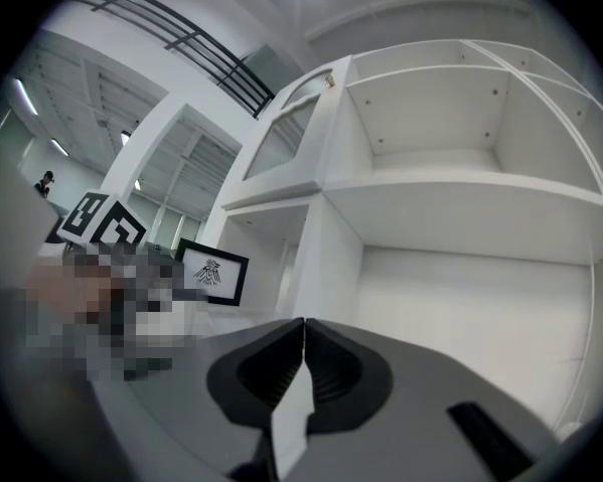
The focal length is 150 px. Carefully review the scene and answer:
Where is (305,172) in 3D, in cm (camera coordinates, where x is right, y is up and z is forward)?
(0.5, 9.3, 19.5)

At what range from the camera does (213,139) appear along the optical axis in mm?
1452

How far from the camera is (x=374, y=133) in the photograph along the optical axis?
351 mm

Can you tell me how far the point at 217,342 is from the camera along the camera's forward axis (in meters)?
0.064

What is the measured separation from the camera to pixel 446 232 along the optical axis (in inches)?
7.17

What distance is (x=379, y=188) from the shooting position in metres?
0.149

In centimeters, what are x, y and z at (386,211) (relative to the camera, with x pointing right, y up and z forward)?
(11.6, 4.0, 18.9)

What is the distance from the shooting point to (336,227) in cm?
22.7

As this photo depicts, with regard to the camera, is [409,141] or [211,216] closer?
[409,141]

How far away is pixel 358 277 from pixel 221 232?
34.7 centimetres

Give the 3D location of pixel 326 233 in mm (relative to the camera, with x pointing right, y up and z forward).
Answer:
(34, 10, 203)

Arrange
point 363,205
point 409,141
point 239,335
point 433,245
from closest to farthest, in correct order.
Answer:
point 239,335, point 363,205, point 433,245, point 409,141

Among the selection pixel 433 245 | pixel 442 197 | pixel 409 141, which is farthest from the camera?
pixel 409 141

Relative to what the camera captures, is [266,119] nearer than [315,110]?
No

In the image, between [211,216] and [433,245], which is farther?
[211,216]

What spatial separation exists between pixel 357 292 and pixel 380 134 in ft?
1.444

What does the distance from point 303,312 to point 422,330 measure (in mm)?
271

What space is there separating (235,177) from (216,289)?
1.188 meters

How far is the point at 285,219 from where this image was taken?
284 mm

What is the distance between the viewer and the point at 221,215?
1.058 m

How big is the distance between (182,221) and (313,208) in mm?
6804

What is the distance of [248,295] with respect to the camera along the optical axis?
1.324 ft

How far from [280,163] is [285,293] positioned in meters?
0.380
